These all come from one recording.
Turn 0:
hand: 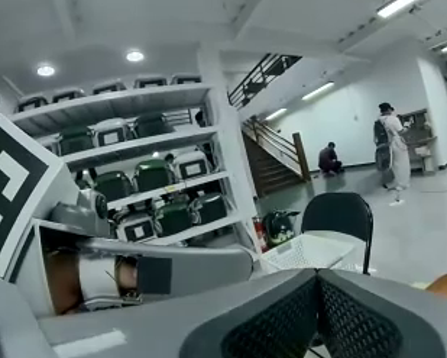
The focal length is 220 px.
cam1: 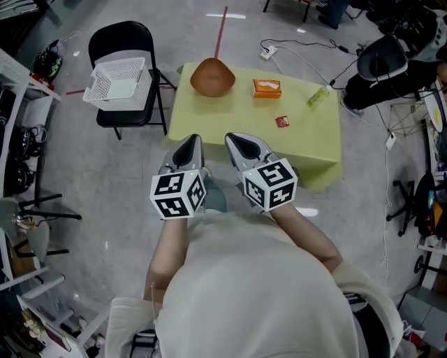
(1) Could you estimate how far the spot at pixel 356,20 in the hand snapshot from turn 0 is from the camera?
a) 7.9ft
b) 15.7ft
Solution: a
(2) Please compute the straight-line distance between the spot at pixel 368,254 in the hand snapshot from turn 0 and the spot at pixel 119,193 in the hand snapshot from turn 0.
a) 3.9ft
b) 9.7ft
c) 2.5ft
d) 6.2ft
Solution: d
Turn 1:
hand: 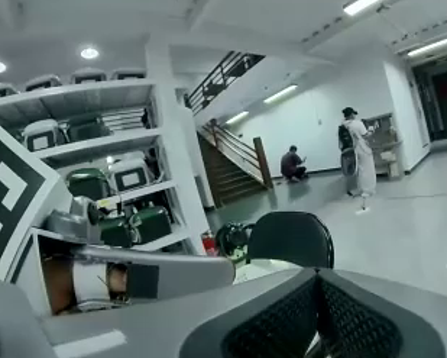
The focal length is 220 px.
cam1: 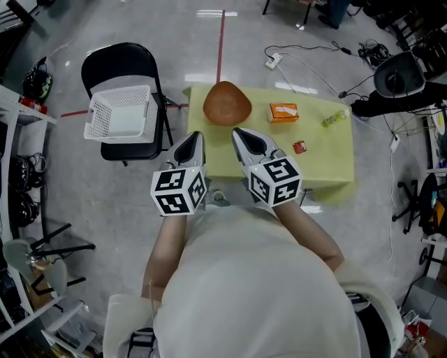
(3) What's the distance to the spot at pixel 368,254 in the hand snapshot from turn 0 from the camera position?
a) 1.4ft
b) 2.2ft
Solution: b
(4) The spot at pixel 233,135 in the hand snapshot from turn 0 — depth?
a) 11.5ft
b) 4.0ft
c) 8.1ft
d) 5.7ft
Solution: c
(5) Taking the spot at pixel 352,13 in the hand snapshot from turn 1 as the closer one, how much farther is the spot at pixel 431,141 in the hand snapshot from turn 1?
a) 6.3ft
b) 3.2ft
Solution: a
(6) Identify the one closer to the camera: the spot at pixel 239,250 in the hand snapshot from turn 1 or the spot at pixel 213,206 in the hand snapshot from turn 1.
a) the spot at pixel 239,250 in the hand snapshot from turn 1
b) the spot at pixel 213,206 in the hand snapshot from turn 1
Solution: a
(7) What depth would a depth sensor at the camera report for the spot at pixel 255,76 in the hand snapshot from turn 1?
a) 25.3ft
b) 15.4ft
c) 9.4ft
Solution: b
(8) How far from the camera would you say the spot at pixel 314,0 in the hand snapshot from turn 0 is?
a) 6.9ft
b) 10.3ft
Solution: a
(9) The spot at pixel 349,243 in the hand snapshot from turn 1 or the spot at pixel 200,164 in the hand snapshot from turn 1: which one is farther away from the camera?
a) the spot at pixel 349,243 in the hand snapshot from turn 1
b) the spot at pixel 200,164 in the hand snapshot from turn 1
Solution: b
